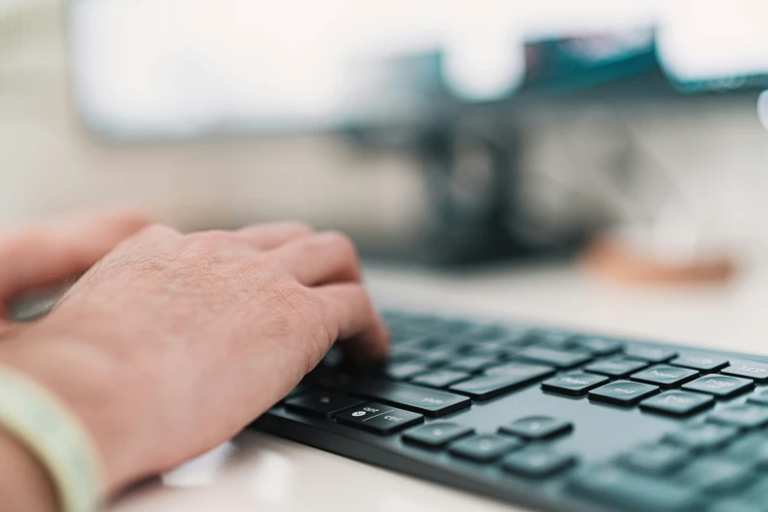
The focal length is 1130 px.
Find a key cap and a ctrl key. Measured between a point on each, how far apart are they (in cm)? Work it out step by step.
Key cap: pixel (410, 396), depth ≈ 34.3 cm
Ctrl key: pixel (379, 418), depth ≈ 32.9 cm
Gap in the image plane ≈ 1.0 cm
Depth gap = 34.3 − 32.9 = 1.4 cm
Distance = √(gap in the image plane² + depth gap²) = √(1.0² + 1.4²) = 1.7 cm
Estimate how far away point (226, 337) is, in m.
0.335
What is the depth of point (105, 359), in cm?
31.1
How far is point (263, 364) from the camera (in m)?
0.336
